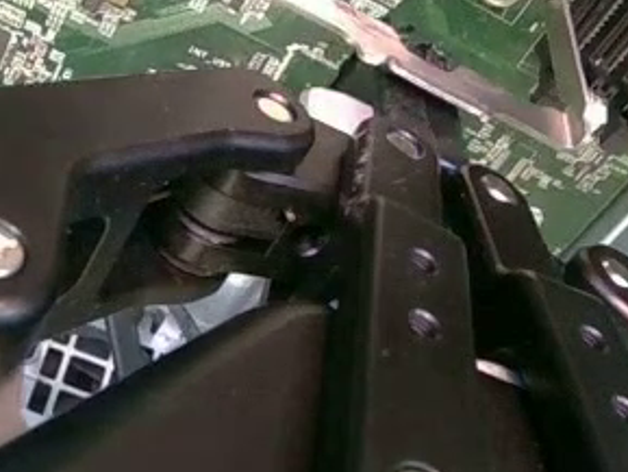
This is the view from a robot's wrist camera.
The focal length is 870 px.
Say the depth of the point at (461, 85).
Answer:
Around 5.9 inches.
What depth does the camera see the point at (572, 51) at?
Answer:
Around 7.2 inches.
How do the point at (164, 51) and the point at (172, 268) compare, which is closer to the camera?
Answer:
The point at (172, 268).
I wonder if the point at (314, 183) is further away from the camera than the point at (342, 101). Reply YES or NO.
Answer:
NO.
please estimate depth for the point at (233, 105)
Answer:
Around 4.3 inches.
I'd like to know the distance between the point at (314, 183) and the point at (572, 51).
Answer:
Around 3.7 inches.
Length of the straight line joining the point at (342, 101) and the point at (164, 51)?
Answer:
Around 3.1 inches.
